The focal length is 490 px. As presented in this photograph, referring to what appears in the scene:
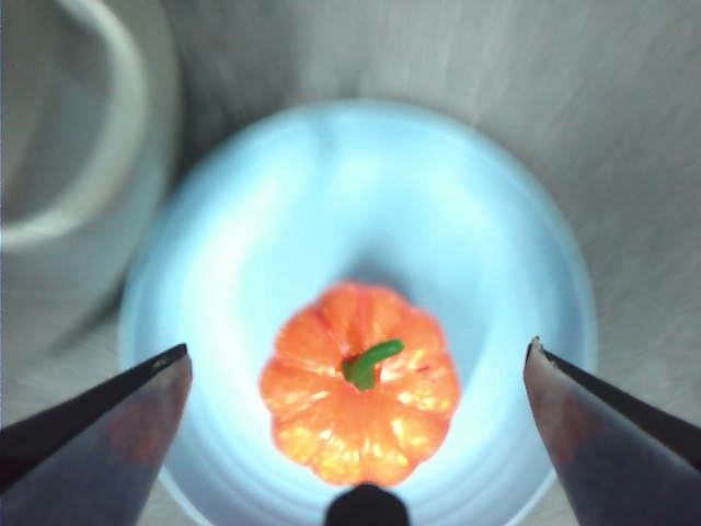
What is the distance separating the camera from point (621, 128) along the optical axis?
24.3 cm

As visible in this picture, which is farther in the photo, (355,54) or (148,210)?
(355,54)

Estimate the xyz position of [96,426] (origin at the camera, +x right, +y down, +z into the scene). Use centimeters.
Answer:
(-4.7, 3.0, 8.9)

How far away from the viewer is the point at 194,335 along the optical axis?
0.236 m

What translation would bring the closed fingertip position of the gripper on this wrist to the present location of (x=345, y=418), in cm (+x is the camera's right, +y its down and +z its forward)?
(-0.5, 3.1, 4.5)

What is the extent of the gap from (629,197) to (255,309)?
189 mm

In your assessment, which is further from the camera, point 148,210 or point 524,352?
point 524,352

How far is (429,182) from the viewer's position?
235 millimetres

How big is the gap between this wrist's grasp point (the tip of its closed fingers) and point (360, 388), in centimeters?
5.0

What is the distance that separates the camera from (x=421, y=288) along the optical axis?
23.8cm

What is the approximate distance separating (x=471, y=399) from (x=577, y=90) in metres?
0.160

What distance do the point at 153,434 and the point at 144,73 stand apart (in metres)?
0.087

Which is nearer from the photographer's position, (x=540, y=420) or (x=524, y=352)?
(x=540, y=420)

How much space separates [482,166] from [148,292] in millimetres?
160

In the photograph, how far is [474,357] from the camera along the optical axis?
234 millimetres

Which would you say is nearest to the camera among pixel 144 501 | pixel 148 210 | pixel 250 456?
pixel 144 501

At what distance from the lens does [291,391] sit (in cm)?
18.0

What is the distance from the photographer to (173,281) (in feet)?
0.752

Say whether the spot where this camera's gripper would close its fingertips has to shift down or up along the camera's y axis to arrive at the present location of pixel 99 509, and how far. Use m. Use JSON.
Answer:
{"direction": "down", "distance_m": 0.020}

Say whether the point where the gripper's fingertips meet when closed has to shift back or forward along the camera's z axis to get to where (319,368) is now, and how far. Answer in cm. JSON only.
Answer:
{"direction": "forward", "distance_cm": 4.6}

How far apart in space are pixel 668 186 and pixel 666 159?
14mm

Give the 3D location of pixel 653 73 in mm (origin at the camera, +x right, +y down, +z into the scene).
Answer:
(145, -93, 244)

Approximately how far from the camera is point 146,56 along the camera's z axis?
7.10 inches

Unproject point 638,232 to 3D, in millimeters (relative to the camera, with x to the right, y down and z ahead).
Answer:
(134, -14, 239)

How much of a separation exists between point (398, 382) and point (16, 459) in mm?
126

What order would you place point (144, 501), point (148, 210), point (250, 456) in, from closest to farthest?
point (144, 501), point (148, 210), point (250, 456)

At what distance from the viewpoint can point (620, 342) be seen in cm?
23.6
